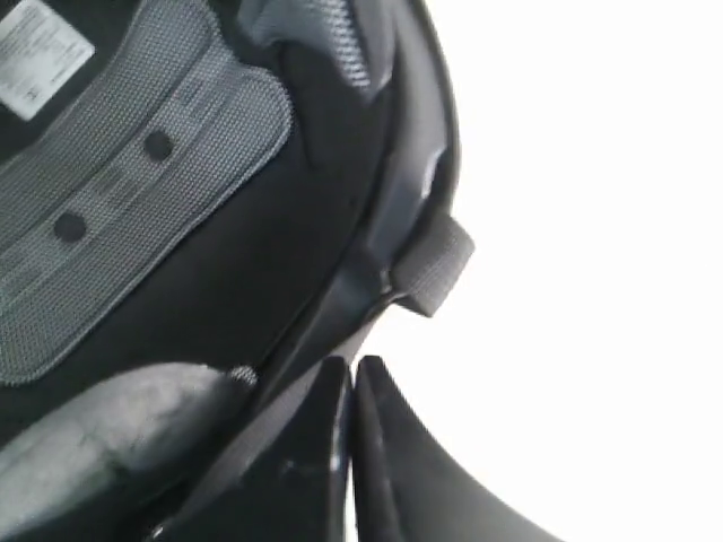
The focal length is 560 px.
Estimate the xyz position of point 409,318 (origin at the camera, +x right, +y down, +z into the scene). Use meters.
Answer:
(0.026, 0.038, 0.293)

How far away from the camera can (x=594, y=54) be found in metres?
0.339

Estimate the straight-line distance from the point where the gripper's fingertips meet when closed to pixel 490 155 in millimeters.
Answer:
224

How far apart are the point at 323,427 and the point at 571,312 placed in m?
0.258

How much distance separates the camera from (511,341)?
303 millimetres

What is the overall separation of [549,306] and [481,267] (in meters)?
0.045

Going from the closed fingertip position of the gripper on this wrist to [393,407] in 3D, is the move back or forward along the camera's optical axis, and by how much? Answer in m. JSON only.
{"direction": "back", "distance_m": 0.026}

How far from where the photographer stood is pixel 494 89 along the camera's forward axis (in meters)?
0.319

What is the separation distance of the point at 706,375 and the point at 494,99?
0.671 ft

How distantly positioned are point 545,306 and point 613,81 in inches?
5.72

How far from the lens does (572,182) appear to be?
1.063ft

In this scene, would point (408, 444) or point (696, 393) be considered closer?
point (408, 444)

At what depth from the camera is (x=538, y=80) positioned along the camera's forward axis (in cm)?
32.7

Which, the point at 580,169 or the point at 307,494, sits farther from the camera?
the point at 580,169

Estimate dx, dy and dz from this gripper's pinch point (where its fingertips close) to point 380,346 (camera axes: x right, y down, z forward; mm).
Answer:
(11, 19, 167)

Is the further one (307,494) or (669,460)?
(669,460)

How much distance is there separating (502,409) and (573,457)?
0.158 ft

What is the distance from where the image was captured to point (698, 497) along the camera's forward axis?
1.041 ft

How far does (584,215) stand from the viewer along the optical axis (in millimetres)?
323

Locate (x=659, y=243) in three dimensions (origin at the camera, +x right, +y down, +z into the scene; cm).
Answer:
(17.8, -0.2, 33.3)

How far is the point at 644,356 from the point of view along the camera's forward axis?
322 mm

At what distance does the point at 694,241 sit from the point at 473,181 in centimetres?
14.5

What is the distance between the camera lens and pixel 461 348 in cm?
29.6

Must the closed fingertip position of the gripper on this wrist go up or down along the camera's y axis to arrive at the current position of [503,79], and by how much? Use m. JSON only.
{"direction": "up", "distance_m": 0.128}

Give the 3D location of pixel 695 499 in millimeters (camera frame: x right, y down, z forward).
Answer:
(190, 143, 317)
